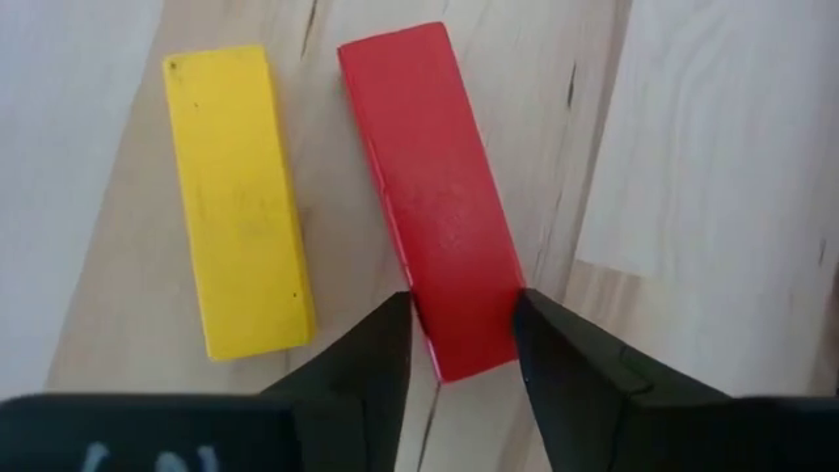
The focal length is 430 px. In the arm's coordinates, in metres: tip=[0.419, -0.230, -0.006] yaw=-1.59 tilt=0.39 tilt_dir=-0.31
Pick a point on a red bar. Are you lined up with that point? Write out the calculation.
Red bar: pixel (439, 197)
Where the gripper would land: (464, 310)
Error right in the image ≈ -0.009 m
Error up in the image ≈ 0.028 m
Image right, in the arm's axes = (cos(yaw), sin(yaw)) = (cos(-1.59), sin(-1.59)) = (-0.019, -1.000)
Image up, in the arm's axes = (-sin(yaw), cos(yaw)) = (1.000, -0.019)
Move = error right × image right + error up × image up = -0.009 × (-0.019, -1.000) + 0.028 × (1.000, -0.019) = (0.028, 0.008) m
New position = tip + move = (0.419, -0.230) + (0.028, 0.008) = (0.447, -0.222) m
Distance to move = √(0.028² + 0.008²) = 0.029 m
Lined up (within 0.02 m)? 0.029 ≥ 0.02, so no
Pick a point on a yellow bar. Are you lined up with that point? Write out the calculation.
Yellow bar: pixel (237, 197)
Where the gripper would land: (464, 310)
Error right in the image ≈ -0.052 m
Error up in the image ≈ 0.027 m
Image right, in the arm's axes = (cos(yaw), sin(yaw)) = (cos(-1.59), sin(-1.59)) = (-0.019, -1.000)
Image up, in the arm's axes = (-sin(yaw), cos(yaw)) = (1.000, -0.019)
Move = error right × image right + error up × image up = -0.052 × (-0.019, -1.000) + 0.027 × (1.000, -0.019) = (0.028, 0.051) m
New position = tip + move = (0.419, -0.230) + (0.028, 0.051) = (0.447, -0.179) m
Distance to move = √(0.028² + 0.051²) = 0.058 m
Lined up (within 0.02 m)? 0.058 ≥ 0.02, so no
